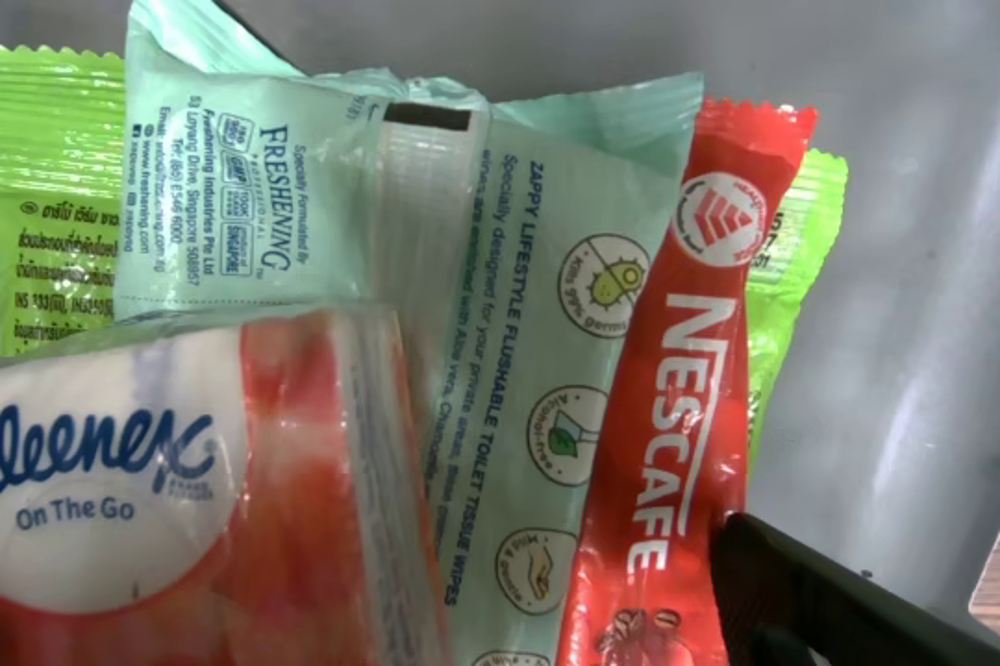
Across and up/down, how far is the red packet at (x=671, y=452) from where the TCP is pointing (mm)?

right by 39 mm / up by 18 mm

Along the approach direction, how far must the gripper still advance to reach the green snack bag at (x=50, y=89) (mm)?

33 mm

How far left or right should I steer the arm to line up with the green snack bag at (x=50, y=89) (mm)?

left by 58 mm

What's the range from the camera to the red packet at (x=671, y=452) (mm)?

89 mm

